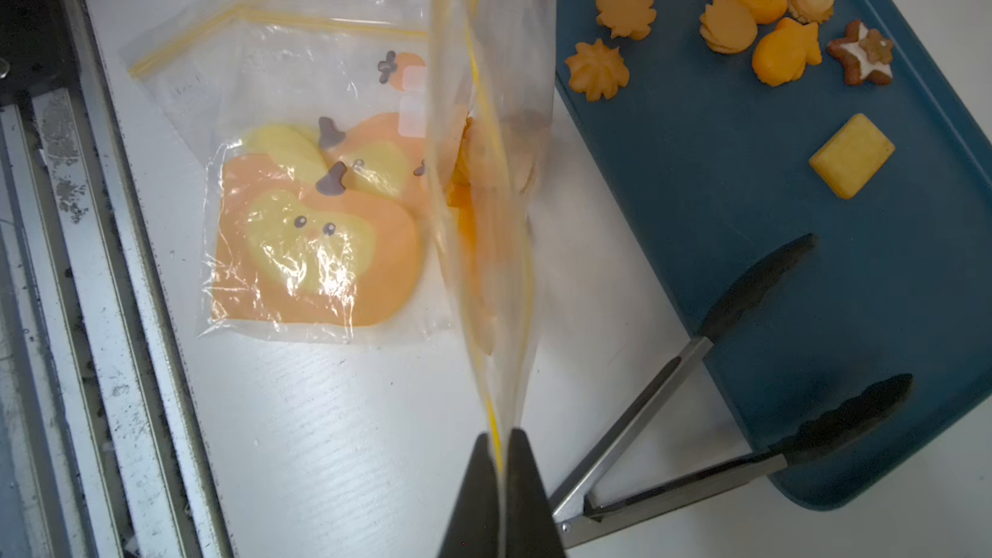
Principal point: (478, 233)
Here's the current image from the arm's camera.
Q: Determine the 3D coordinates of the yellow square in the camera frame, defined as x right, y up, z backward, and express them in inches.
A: 10.0, 1.9, -11.2
